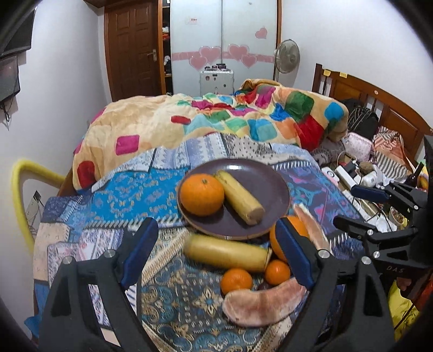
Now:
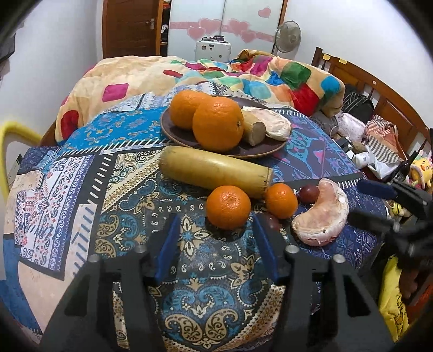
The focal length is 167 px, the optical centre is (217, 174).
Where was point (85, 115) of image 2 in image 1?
[101, 166]
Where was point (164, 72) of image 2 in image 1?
[172, 119]
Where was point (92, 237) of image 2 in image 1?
[138, 303]
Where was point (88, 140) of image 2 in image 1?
[113, 212]
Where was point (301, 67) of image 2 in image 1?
[304, 97]
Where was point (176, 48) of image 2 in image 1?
[181, 80]
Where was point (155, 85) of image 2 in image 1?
[165, 137]
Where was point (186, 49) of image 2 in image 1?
[190, 80]
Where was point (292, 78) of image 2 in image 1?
[296, 109]
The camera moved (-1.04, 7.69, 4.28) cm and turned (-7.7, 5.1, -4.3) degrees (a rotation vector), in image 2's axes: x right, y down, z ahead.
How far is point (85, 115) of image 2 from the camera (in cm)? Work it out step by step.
In image 1: (101, 166)
Lens distortion: too large to triangulate
Depth ≈ 41.9 cm
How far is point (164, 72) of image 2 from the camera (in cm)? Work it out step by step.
In image 1: (172, 119)
Lens distortion: too large to triangulate
Depth ≈ 51.6 cm
